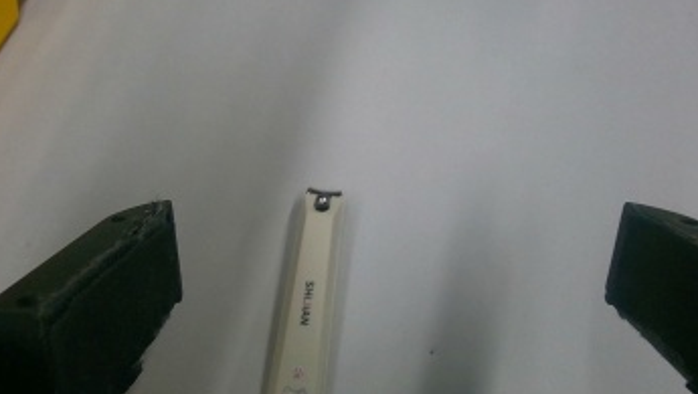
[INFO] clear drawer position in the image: not found
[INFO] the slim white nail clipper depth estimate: 11.9 cm
